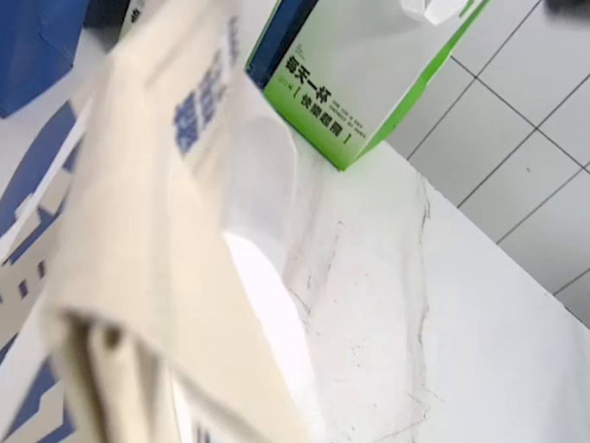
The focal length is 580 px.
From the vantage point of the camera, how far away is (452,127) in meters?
0.749

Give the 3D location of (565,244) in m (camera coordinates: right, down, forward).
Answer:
(0.281, 0.027, 0.733)

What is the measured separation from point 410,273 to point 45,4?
39.1 centimetres

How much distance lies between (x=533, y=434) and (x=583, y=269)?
25.4 cm

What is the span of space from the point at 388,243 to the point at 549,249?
23.6cm

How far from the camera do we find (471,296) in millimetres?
619

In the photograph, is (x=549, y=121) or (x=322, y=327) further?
(x=549, y=121)

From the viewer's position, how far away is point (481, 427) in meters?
0.508

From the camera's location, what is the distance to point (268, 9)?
523 mm

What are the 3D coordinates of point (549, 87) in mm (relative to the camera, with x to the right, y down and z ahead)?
(245, -126, 691)

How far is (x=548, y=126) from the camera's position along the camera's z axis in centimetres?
70.2

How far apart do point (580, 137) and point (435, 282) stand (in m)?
0.221

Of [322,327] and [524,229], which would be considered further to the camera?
[524,229]

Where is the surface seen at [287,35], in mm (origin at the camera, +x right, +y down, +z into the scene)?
(-14, -176, 623)

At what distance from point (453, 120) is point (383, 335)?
0.320 meters

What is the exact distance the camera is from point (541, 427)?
1.800ft

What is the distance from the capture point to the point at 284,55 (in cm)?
62.6

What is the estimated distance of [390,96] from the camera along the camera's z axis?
58.6 cm

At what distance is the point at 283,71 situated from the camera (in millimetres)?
629

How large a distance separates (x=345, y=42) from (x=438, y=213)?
0.687 feet
